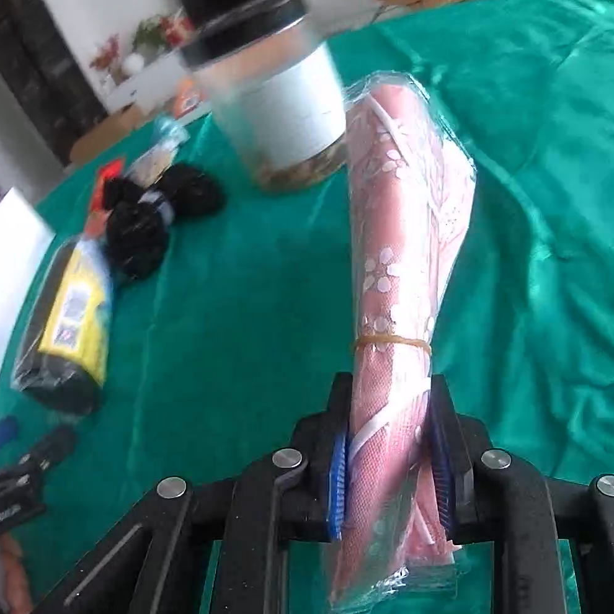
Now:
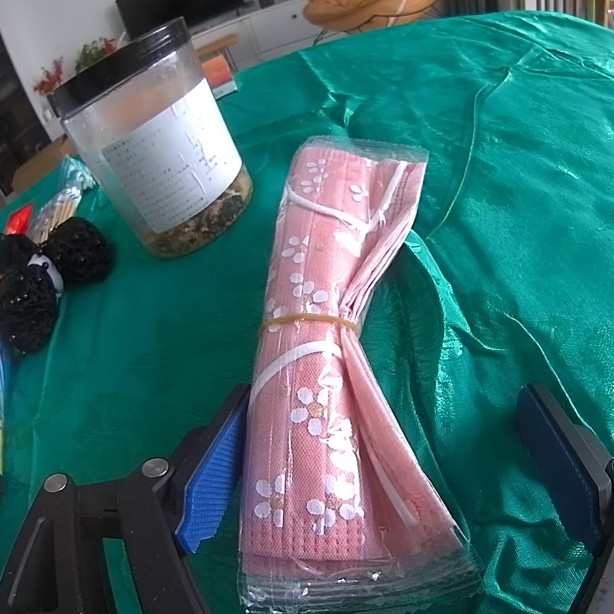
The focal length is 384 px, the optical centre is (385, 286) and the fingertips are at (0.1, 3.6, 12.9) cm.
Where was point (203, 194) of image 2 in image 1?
[318, 140]
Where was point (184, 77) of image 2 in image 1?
[305, 39]
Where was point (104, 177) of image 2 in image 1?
[229, 121]
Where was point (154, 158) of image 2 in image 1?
[277, 107]
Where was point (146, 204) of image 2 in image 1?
[269, 144]
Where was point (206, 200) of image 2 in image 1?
[321, 145]
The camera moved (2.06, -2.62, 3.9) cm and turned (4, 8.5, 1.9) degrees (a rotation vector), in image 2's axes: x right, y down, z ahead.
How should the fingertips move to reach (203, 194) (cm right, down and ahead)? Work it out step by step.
Same point in image 1: (318, 140)
Lens distortion: too large to triangulate
Depth by eye ~ 18.3 cm
Right of the camera ~ -9.6 cm
Down from the camera ~ -4.9 cm
From the fingertips = (right, down, depth) - fingertips = (-9.6, -4.9, 18.3) - (0.1, 3.6, 12.9) = (-9.7, -8.5, 5.4) cm
Is that point where the fingertips would close? no
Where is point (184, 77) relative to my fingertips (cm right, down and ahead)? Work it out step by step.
Same point in image 1: (305, 39)
Lens distortion: too large to triangulate
Depth by eye ~ 14.8 cm
Right of the camera ~ -9.8 cm
Down from the camera ~ -10.2 cm
From the fingertips = (right, down, depth) - fingertips = (-9.8, -10.2, 14.8) - (0.1, 3.6, 12.9) = (-9.9, -13.8, 1.9) cm
Is that point where the fingertips would close? no
